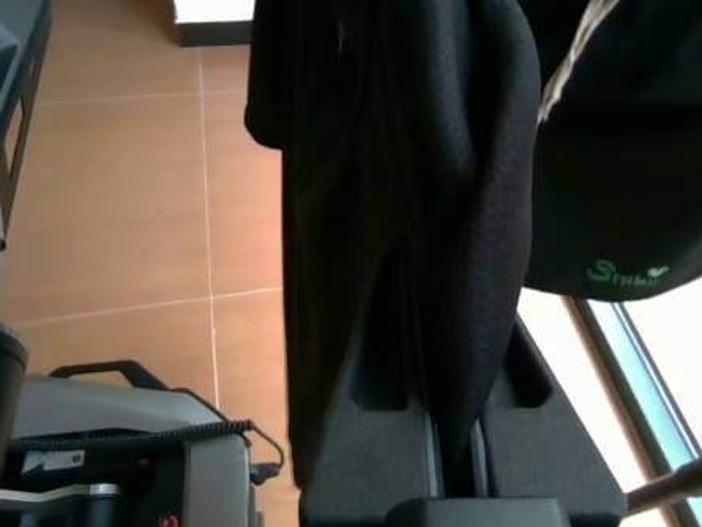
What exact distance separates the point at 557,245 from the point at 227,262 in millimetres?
929

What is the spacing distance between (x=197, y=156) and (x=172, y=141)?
0.10m

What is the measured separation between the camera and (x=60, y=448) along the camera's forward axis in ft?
2.82

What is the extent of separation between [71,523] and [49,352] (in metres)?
0.48

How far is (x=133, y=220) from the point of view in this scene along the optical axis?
1393mm

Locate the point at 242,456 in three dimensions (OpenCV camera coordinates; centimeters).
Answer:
(-17.9, 32.1, 85.1)

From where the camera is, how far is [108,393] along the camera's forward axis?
0.90 metres

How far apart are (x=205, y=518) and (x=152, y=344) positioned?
51.5cm

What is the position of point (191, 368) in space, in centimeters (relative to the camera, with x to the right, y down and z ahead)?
(-35.8, 23.8, 117.5)

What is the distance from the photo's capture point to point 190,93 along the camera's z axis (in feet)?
5.50

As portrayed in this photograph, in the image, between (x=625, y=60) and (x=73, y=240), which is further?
(x=73, y=240)

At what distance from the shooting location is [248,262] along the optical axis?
1.34 metres

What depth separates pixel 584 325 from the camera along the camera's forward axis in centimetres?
131.1

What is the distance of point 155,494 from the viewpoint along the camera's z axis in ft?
2.71

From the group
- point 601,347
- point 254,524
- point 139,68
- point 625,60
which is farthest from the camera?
point 139,68

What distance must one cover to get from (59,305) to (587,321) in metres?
1.31

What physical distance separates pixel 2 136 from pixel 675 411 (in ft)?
4.34

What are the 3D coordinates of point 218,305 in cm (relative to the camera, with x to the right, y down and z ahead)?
(-32.0, 10.3, 126.6)

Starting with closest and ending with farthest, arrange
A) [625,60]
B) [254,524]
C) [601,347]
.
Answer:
[625,60]
[254,524]
[601,347]

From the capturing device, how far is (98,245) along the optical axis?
1.34 m

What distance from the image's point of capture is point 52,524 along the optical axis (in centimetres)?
81.5

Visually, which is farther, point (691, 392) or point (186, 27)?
point (186, 27)

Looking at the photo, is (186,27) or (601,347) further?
(186,27)
